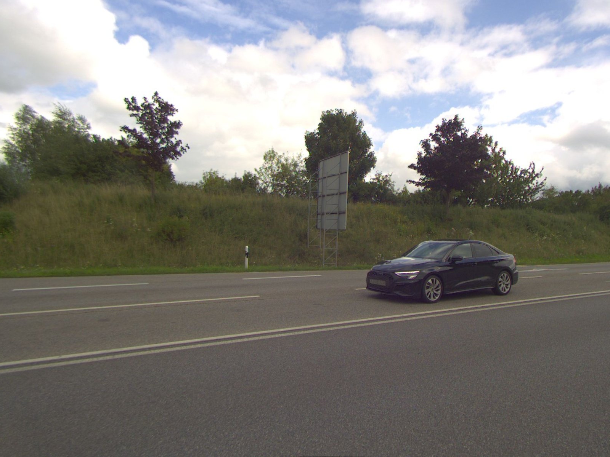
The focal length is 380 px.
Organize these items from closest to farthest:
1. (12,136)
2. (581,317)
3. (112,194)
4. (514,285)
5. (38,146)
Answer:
(581,317) → (514,285) → (112,194) → (38,146) → (12,136)

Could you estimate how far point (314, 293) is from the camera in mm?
9126

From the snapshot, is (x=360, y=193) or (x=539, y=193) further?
(x=539, y=193)

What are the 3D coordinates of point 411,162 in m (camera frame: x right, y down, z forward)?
(8.12, -4.88, 28.20)

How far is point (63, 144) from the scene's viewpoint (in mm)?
30528

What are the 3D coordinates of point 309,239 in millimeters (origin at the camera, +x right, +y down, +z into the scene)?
(262, 619, 21871)

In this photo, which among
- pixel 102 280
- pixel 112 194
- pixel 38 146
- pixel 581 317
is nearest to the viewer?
pixel 581 317

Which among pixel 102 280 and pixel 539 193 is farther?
pixel 539 193

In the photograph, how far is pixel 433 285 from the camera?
847 centimetres

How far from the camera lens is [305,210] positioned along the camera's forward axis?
2440cm

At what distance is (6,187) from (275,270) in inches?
611

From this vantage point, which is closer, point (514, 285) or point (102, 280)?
point (514, 285)

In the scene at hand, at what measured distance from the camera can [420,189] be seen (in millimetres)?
35084

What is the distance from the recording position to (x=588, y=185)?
5928cm

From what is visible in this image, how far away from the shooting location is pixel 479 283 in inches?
357

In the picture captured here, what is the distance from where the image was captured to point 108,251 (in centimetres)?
1765

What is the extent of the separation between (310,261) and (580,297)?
13.2 meters

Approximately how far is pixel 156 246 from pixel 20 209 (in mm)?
7260

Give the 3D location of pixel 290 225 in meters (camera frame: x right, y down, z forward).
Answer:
(-0.85, -0.17, 22.59)

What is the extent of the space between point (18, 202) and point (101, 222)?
4.75 m

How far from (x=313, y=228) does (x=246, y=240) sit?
395cm

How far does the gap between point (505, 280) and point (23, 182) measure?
2375cm

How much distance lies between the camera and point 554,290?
9619 mm
